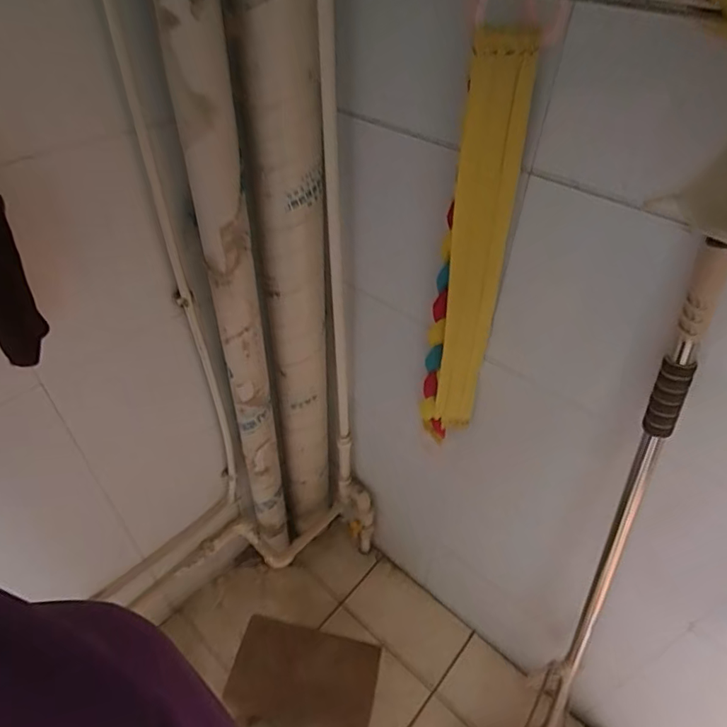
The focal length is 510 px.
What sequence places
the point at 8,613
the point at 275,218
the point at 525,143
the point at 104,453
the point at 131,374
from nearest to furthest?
the point at 8,613 → the point at 525,143 → the point at 275,218 → the point at 131,374 → the point at 104,453

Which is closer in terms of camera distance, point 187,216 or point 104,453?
point 187,216

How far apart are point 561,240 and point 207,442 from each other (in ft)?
2.744

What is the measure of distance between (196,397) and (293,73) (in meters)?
0.646

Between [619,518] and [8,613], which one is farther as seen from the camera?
[619,518]

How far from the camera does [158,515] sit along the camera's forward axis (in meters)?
1.207

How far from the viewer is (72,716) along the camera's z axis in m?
0.222

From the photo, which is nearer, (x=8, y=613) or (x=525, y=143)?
(x=8, y=613)

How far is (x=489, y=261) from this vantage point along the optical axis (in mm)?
715

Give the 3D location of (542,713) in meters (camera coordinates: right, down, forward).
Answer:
(0.375, 0.732, 1.058)

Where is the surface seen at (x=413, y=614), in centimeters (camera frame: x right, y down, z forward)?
(13.2, 66.7, 134.1)

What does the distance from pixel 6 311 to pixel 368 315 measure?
1.934 ft

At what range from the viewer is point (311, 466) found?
126.8 cm

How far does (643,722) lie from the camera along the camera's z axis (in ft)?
3.741

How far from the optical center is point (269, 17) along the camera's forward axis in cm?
64.5

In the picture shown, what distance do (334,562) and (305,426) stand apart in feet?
1.699

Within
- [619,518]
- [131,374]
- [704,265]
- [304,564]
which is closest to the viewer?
[704,265]

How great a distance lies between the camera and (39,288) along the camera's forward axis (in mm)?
839

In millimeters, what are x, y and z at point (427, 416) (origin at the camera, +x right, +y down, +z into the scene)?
(117, 96, 926)

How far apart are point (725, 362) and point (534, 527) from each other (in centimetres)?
48.3

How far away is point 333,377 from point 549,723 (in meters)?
0.844

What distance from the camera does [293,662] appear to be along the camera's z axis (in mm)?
1063

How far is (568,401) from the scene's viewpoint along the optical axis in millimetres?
832
